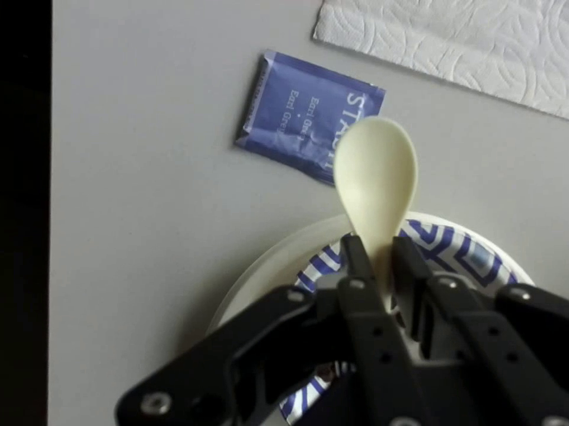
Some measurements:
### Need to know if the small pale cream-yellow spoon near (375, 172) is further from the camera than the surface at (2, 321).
no

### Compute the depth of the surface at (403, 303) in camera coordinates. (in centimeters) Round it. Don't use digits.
fifteen centimetres

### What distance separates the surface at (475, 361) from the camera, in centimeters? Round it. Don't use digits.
nine centimetres

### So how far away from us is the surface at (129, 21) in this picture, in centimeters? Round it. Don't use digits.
twenty-seven centimetres

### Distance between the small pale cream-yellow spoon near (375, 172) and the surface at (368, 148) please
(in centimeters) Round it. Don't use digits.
one centimetre

